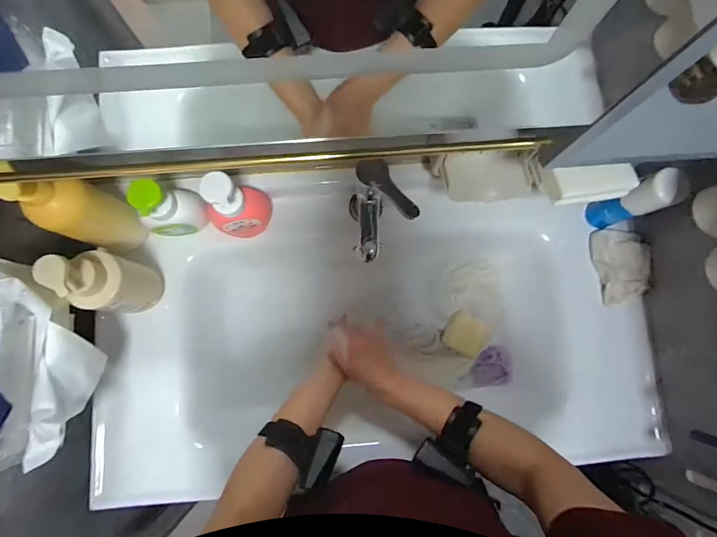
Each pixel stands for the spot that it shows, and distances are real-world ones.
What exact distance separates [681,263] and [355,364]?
1.704 feet

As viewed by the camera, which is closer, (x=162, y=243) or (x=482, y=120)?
(x=162, y=243)

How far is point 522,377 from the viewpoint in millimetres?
691

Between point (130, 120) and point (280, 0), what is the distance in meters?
0.33

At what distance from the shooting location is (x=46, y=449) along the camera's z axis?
41.4 cm

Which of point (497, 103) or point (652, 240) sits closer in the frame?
point (652, 240)

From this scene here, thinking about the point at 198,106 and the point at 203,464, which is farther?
the point at 198,106

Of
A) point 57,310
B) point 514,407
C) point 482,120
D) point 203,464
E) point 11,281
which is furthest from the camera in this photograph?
point 482,120

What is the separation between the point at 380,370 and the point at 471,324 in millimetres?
285

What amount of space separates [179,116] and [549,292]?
734 mm

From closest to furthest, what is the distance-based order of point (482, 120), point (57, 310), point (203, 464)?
1. point (57, 310)
2. point (203, 464)
3. point (482, 120)

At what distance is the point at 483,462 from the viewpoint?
0.45 meters

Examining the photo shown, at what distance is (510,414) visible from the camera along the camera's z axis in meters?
0.69

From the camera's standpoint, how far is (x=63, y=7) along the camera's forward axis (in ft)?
2.24

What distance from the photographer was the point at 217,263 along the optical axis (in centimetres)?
65.6

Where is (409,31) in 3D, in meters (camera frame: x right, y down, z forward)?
(0.077, -0.358, 0.577)

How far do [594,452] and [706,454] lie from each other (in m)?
0.14

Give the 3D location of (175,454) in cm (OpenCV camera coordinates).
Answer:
(-28.6, 29.0, 59.6)

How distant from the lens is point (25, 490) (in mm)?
538

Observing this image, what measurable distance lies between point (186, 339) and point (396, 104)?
2.010 ft

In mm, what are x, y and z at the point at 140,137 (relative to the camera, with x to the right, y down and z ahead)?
(-383, -230, 671)

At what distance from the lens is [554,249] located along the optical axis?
0.67 m

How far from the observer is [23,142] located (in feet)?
1.52
